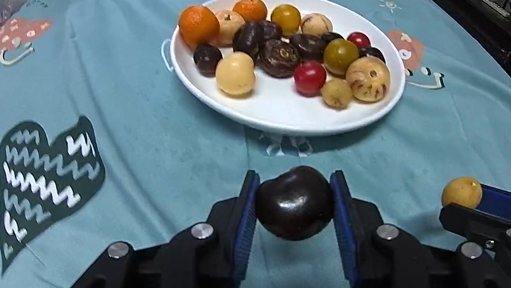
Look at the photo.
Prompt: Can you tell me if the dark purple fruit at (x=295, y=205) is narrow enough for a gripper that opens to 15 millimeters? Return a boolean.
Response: false

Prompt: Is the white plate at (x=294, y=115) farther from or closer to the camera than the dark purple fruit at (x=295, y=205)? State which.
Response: farther

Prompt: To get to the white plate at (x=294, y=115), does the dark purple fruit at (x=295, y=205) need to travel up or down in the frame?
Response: up

